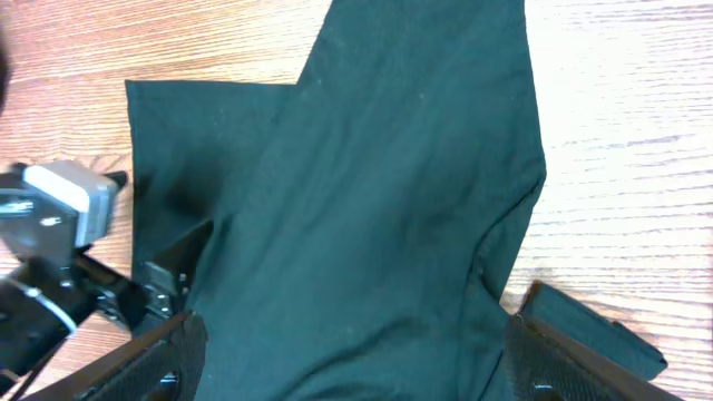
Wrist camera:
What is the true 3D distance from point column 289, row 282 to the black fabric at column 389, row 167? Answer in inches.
Around 5.7in.
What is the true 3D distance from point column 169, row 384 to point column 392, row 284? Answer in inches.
Around 9.9in.
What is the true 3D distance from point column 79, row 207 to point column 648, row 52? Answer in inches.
Around 15.4in.
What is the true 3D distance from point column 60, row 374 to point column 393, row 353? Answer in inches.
Around 16.4in.
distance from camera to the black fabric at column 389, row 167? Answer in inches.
Roughly 12.2in.
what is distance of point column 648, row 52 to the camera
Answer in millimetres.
It's about 255mm away.
